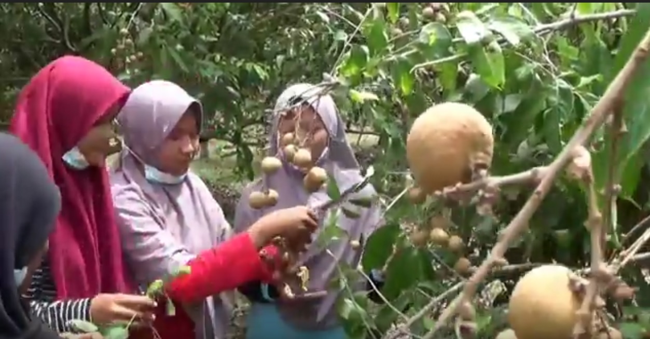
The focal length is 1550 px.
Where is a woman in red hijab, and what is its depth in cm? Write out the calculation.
Position in the image: (86, 194)
Opposite edges: (66, 58), (92, 321)
Size in the image = sqrt((92 - 66)^2 + (321 - 58)^2) = 264 px
True size ≈ 58.8 cm
Depth = focal length * true size / size in the image = 1550 * 58.8 / 264 = 345.2 cm
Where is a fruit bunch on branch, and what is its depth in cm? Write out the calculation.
Position in the image: (310, 185)
Opposite edges: (289, 298), (316, 85)
Size in the image = sqrt((316 - 289)^2 + (298 - 85)^2) = 215 px
True size ≈ 42.1 cm
Depth = focal length * true size / size in the image = 1550 * 42.1 / 215 = 303.5 cm
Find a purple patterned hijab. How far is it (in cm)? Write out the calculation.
Position in the image: (298, 195)
Opposite edges: (308, 84), (320, 328)
Size in the image = sqrt((320 - 308)^2 + (328 - 84)^2) = 244 px
True size ≈ 58.1 cm
Depth = focal length * true size / size in the image = 1550 * 58.1 / 244 = 369.1 cm
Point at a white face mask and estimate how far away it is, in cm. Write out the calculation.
Position in the image: (156, 172)
Opposite edges: (122, 146), (181, 182)
Size in the image = sqrt((181 - 122)^2 + (182 - 146)^2) = 69 px
True size ≈ 16.3 cm
Depth = focal length * true size / size in the image = 1550 * 16.3 / 69 = 366.2 cm
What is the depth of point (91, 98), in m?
3.435
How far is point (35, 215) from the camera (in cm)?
300.3
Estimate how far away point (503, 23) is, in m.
2.606
